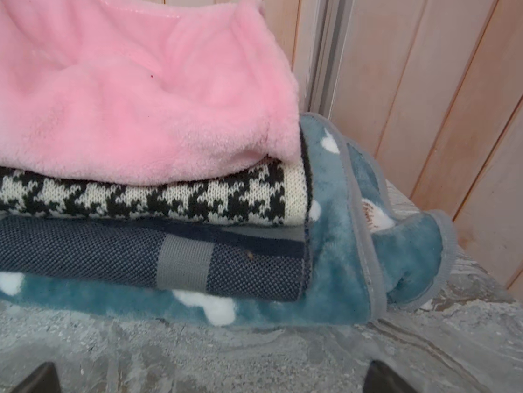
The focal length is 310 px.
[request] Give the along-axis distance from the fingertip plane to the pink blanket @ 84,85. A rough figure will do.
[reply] 0.14 metres
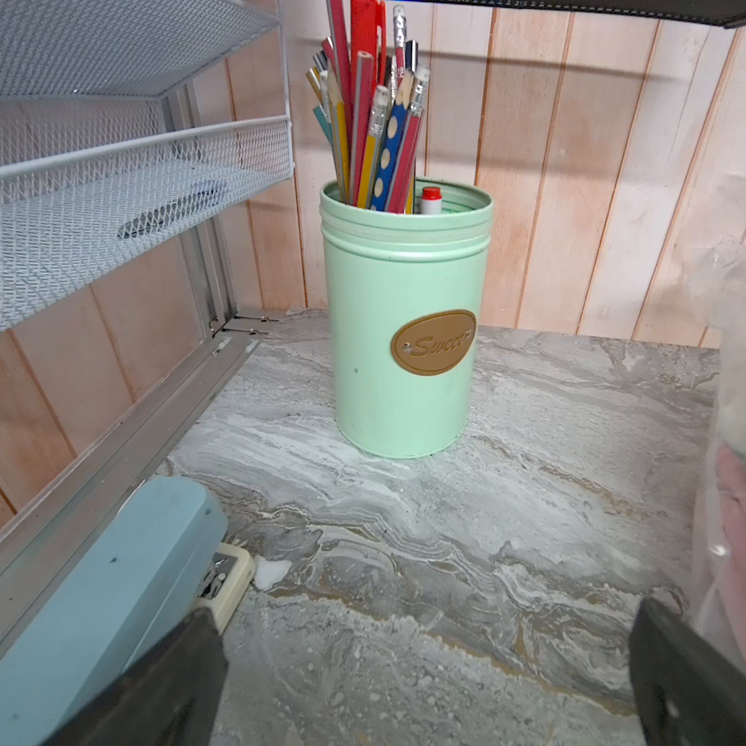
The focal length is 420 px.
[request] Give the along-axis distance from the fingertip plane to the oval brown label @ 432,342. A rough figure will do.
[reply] 0.17 metres
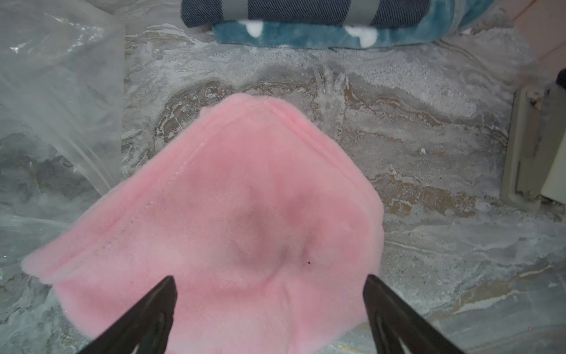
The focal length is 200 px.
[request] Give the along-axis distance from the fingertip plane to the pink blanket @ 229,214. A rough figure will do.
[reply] 0.07 metres
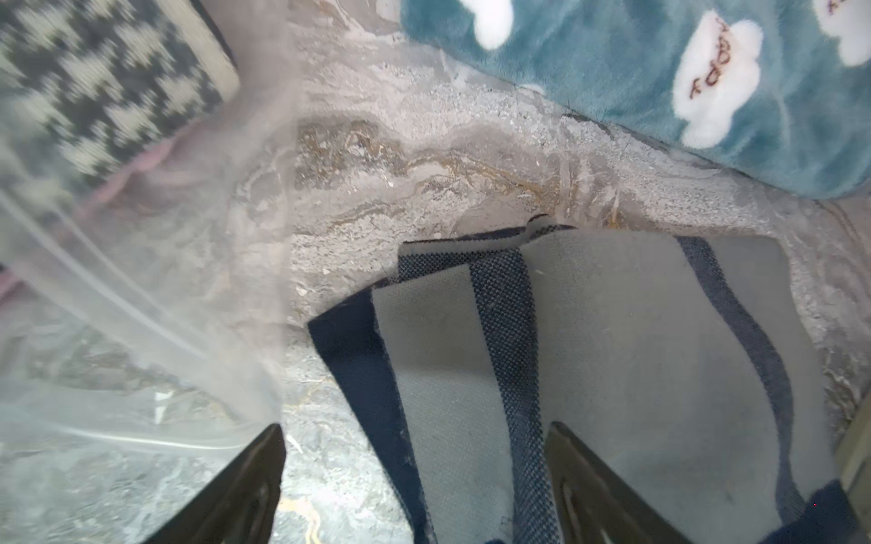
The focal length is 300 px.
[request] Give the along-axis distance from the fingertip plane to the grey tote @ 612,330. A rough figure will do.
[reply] 0.06 metres
